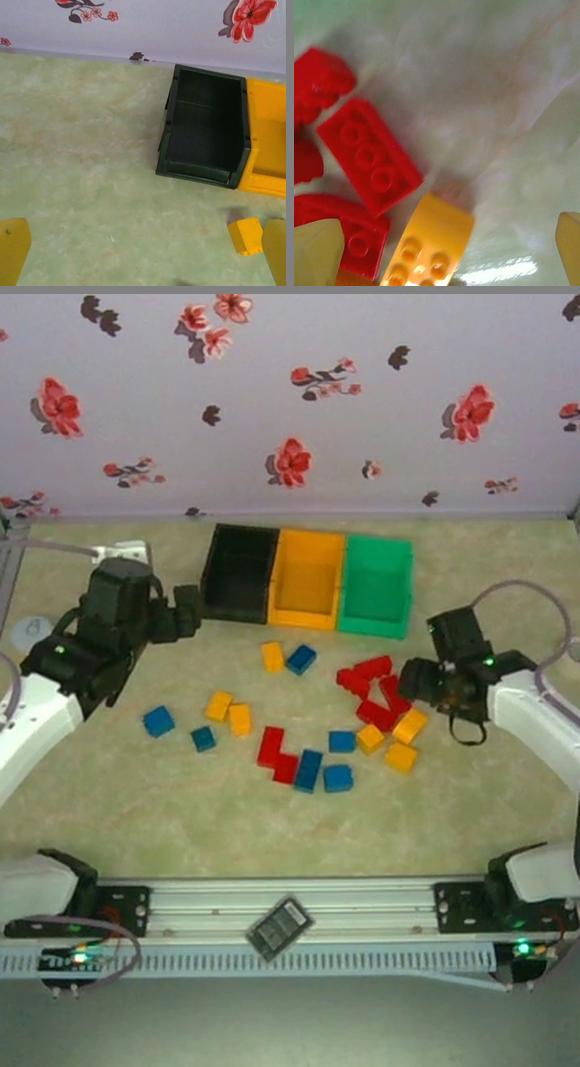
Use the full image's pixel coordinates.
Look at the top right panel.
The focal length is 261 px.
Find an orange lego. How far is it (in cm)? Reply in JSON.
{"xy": [429, 243], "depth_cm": 12.9}
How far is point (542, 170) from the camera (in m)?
0.15
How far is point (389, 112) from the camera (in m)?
0.17
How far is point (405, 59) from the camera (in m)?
0.17
